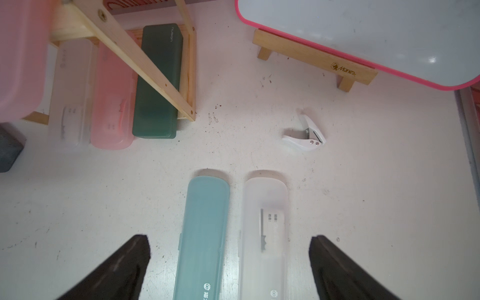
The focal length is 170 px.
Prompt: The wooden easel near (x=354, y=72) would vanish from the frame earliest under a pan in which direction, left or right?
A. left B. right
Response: A

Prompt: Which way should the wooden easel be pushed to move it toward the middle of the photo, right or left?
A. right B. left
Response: B

